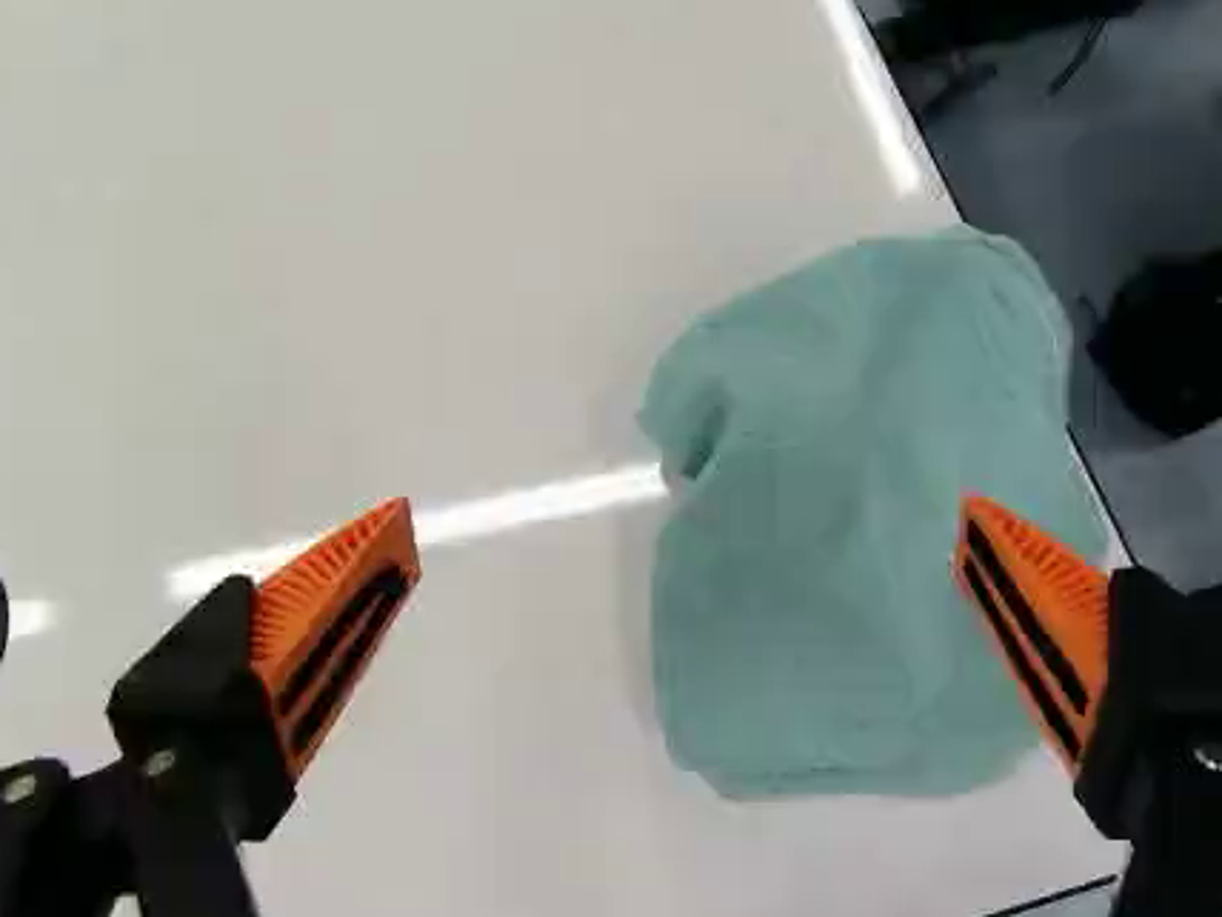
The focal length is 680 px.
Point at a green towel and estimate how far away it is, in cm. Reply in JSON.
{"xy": [837, 512], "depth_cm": 21.1}
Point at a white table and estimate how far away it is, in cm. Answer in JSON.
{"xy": [312, 224], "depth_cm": 34.7}
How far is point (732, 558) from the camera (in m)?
0.230
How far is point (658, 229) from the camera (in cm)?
33.8
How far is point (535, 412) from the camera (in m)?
0.306
